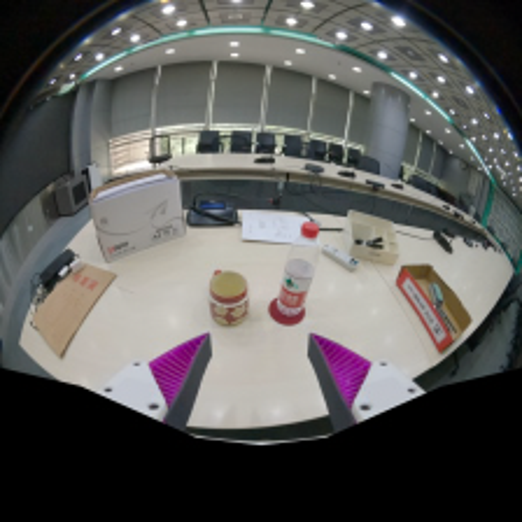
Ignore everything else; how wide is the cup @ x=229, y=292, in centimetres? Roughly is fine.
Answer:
8 centimetres.
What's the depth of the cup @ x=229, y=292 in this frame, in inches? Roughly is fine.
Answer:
15 inches.
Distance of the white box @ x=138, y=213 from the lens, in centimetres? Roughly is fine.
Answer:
54 centimetres.
